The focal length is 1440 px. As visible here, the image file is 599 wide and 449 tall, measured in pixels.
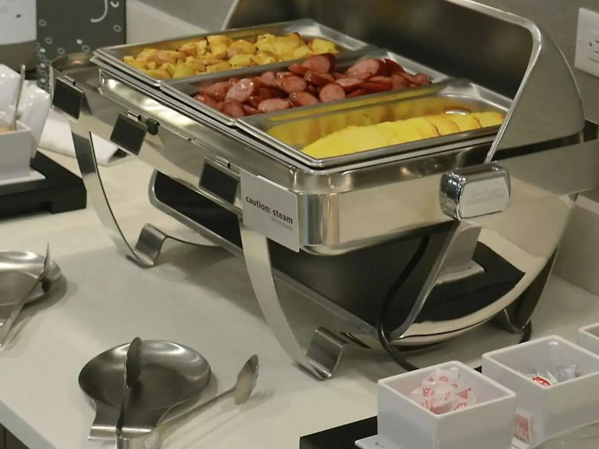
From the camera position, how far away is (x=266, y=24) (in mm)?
1793

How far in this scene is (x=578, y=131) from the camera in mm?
1417

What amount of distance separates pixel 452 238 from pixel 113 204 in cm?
63

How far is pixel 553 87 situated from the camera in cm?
138

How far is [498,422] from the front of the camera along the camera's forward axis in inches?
47.4

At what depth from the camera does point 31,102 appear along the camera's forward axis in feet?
6.34

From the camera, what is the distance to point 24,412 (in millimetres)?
1342

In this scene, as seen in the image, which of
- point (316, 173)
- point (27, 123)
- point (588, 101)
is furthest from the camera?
point (27, 123)

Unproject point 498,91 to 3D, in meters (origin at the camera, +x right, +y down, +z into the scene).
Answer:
(0.21, -0.14, 1.56)

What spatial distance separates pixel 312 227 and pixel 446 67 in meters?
0.41

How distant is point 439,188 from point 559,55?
7.1 inches

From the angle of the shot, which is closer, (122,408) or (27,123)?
(122,408)

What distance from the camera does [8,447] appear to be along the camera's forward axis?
1.40 meters

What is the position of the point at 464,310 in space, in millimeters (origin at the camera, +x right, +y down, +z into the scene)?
(163, 85, 1437)

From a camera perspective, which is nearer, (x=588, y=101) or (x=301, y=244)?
(x=301, y=244)

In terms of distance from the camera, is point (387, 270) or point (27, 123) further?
point (27, 123)

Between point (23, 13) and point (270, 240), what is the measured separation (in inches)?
37.5

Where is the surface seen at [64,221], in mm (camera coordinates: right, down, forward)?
(-299, -3, 1819)

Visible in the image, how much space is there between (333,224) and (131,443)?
0.86 feet

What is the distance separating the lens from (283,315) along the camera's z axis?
140 centimetres

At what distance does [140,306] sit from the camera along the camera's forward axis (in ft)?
5.21

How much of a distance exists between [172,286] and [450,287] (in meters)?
0.38

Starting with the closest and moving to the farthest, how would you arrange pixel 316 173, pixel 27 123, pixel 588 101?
pixel 316 173
pixel 588 101
pixel 27 123
